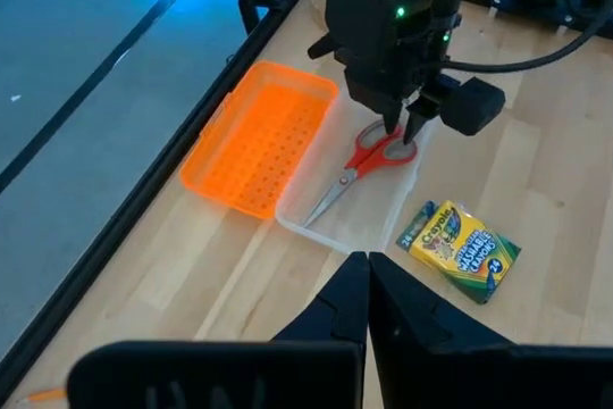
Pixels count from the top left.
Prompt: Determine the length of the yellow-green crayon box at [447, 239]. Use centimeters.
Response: 11.6 cm, roughly.

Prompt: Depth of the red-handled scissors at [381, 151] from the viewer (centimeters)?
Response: That's 48.0 cm.

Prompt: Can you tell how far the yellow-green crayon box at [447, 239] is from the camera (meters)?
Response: It's about 0.407 m away.

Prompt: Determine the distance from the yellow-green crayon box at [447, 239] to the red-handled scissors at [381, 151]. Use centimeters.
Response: About 14.5 cm, straight-line.

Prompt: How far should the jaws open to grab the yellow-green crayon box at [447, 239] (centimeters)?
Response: 7.4 cm or so.

